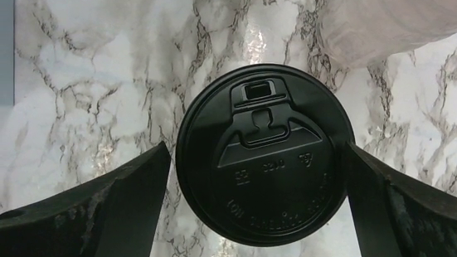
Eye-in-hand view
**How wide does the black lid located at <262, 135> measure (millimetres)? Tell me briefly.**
The breadth of the black lid located at <262, 135> is about 76 millimetres.

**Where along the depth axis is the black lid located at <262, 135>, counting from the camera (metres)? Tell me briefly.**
Measured from the camera, the black lid located at <262, 135> is 0.151 metres away.

